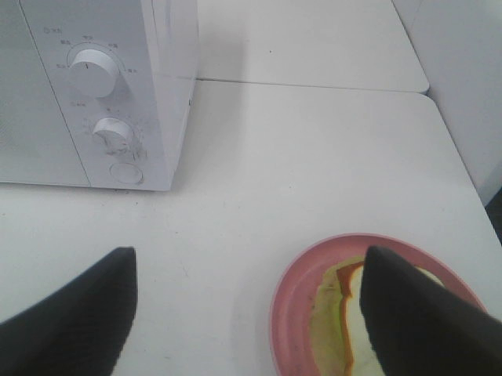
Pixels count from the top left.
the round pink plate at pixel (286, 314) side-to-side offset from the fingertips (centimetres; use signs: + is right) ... 3.9
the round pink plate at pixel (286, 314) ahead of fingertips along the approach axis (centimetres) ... 20.7
